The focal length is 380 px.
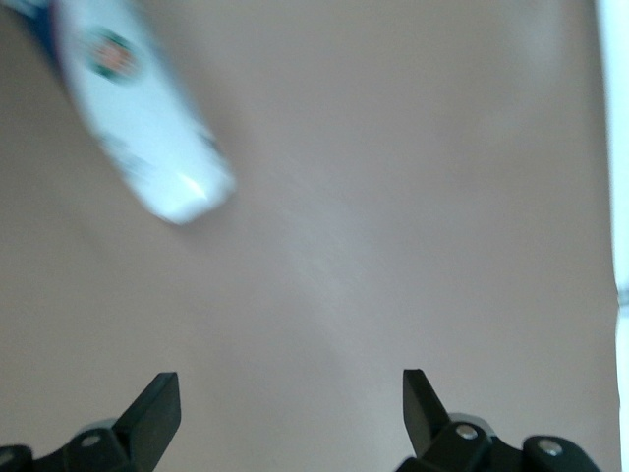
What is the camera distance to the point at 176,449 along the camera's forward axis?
0.44 m

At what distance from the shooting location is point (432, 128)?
386 millimetres

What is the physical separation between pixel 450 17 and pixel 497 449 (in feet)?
1.23

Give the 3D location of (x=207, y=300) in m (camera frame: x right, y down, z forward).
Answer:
(-0.113, 0.065, 0.393)

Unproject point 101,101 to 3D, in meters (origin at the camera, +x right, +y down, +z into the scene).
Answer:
(-0.159, -0.100, 0.278)

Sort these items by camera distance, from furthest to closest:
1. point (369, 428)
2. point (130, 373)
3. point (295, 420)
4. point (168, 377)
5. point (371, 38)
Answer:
point (369, 428)
point (295, 420)
point (130, 373)
point (371, 38)
point (168, 377)

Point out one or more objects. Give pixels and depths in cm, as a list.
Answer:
- can (138, 118): 28.6 cm

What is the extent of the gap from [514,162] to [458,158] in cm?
7.1

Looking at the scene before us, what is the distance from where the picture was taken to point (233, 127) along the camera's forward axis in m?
0.34

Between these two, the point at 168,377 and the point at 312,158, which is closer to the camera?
the point at 168,377

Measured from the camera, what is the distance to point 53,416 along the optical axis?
0.40 meters

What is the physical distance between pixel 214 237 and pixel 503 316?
373 millimetres

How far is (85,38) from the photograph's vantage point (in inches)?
10.46

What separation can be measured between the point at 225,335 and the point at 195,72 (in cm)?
26.2

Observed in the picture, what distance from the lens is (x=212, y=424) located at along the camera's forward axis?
443 mm

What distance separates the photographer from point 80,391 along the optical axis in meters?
0.39

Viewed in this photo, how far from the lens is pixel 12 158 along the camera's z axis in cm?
31.5

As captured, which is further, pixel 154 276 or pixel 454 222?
pixel 454 222
